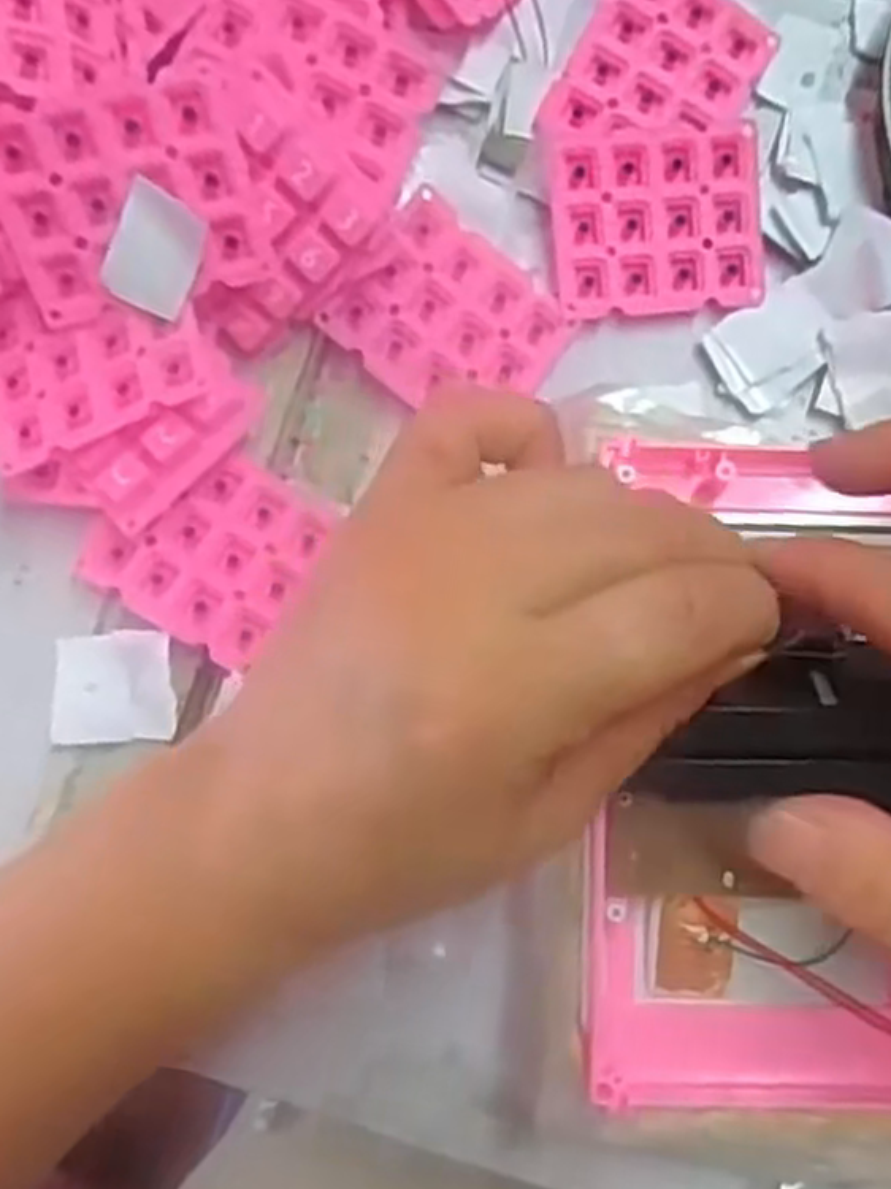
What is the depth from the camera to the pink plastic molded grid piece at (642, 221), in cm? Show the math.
Edge pixels: (549, 221), (759, 221)
True span across the view ≈ 6.1 cm
Span in pixels = 759 − 549 = 210 px
Focal length ≈ 1150 px
Distance = focal length × true span ÷ span in pixels = 1150 × 6.1 ÷ 210 = 33.4 cm
